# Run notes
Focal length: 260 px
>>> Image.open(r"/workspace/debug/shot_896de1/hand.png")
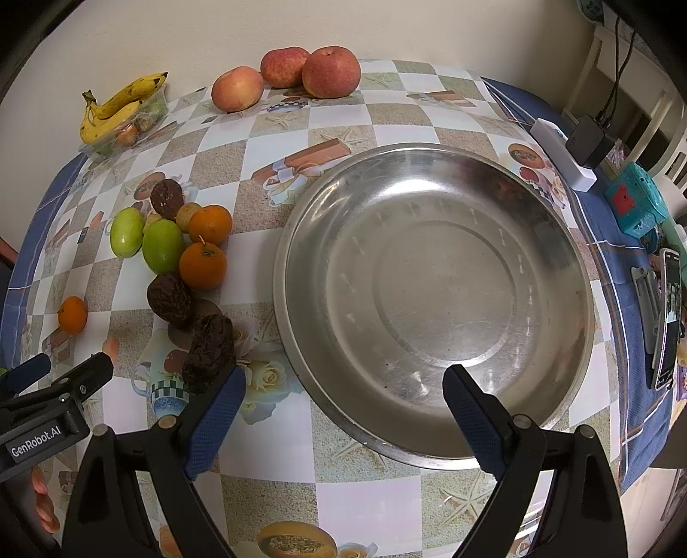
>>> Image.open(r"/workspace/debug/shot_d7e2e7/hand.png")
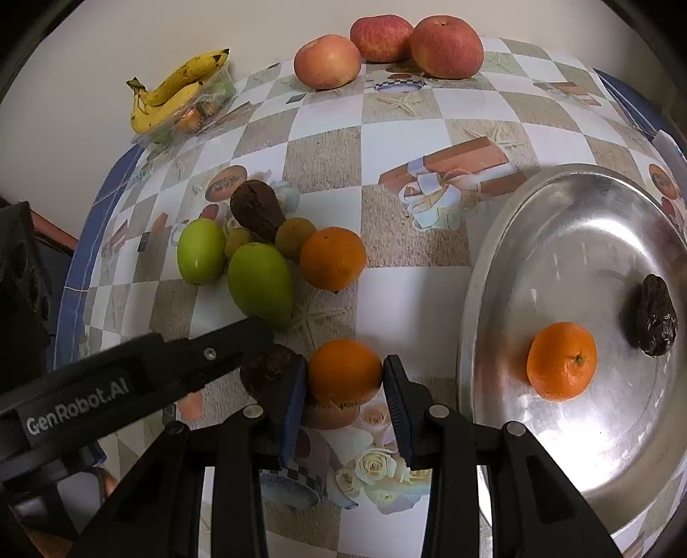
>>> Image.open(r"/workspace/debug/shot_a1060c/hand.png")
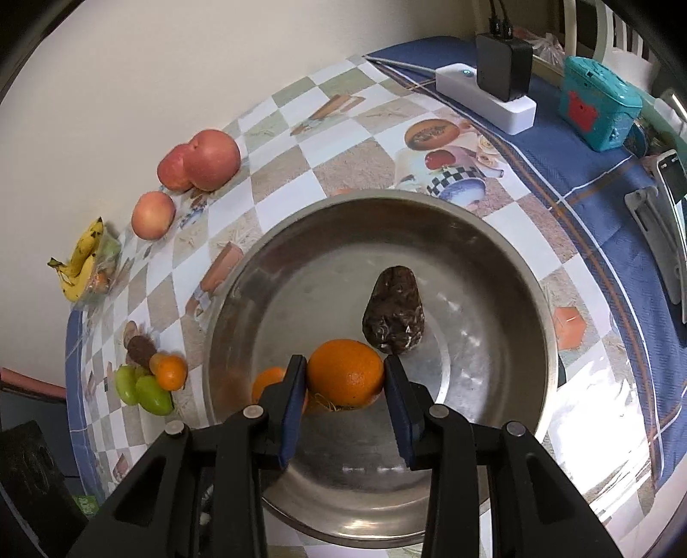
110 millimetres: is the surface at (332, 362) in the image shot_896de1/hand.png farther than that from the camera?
yes
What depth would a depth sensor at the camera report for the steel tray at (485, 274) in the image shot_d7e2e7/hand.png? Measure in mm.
approx. 102 millimetres
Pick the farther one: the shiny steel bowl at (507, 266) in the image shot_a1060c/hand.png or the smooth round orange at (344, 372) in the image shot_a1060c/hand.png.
the shiny steel bowl
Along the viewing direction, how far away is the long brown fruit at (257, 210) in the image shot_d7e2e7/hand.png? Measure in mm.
approx. 163 millimetres
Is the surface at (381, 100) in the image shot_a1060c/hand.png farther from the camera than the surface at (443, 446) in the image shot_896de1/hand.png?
yes
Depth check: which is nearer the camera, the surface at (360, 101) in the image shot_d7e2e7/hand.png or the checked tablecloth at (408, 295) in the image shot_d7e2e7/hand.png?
the checked tablecloth at (408, 295) in the image shot_d7e2e7/hand.png
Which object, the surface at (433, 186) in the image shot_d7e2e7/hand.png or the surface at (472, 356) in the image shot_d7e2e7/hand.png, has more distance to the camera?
the surface at (433, 186) in the image shot_d7e2e7/hand.png
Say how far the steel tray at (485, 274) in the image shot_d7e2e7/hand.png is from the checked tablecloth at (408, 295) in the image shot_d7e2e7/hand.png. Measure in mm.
approx. 48 millimetres
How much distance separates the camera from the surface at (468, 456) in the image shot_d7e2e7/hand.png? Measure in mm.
approx. 55 millimetres
